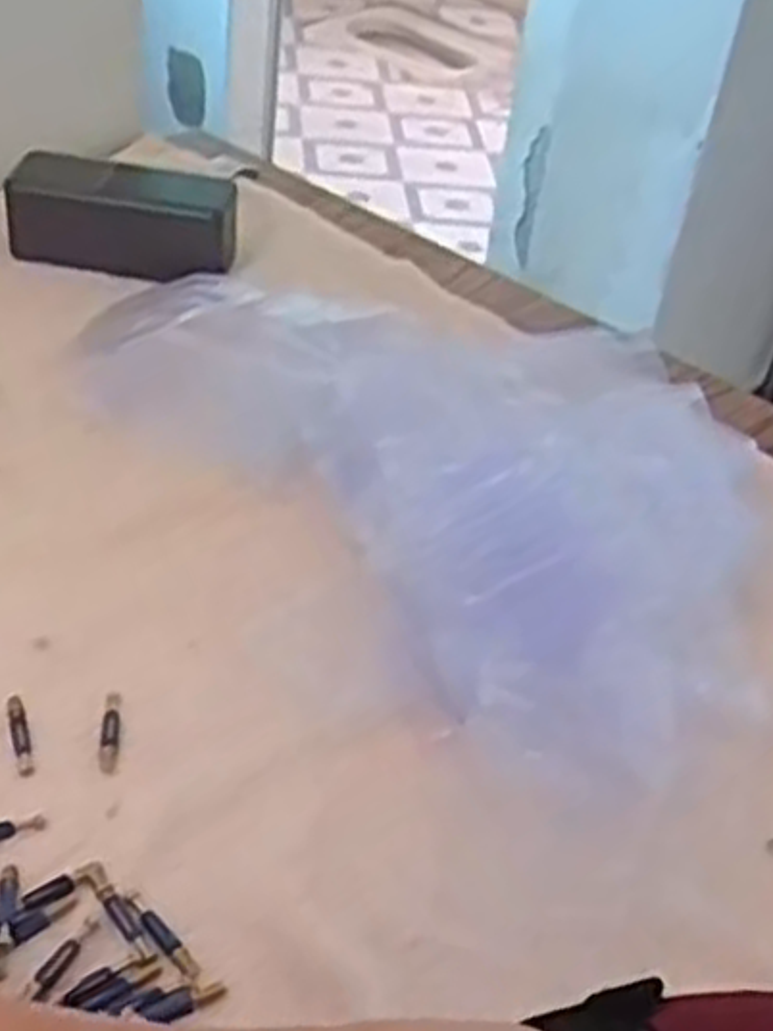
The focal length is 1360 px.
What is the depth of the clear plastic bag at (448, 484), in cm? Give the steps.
Endpoints: (123, 300), (663, 778)
Actual span ≈ 34.4 cm
Span in the image = √((663 - 123)² + (778 - 300)²) = 721 px
Depth = focal length × actual span / span in the image = 1360 × 34.4 / 721 = 64.9 cm
